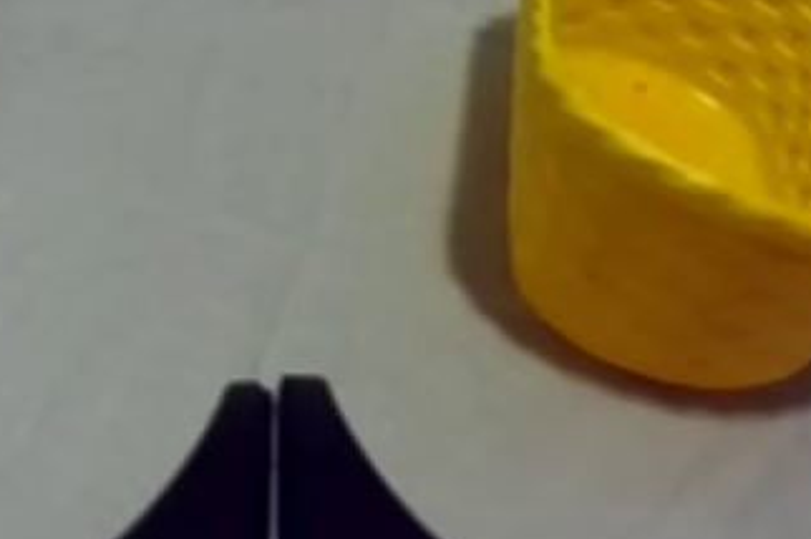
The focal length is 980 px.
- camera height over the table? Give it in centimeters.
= 26.6
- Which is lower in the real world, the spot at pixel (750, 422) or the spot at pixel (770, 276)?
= spot at pixel (750, 422)
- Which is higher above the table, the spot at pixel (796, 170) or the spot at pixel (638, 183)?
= spot at pixel (638, 183)
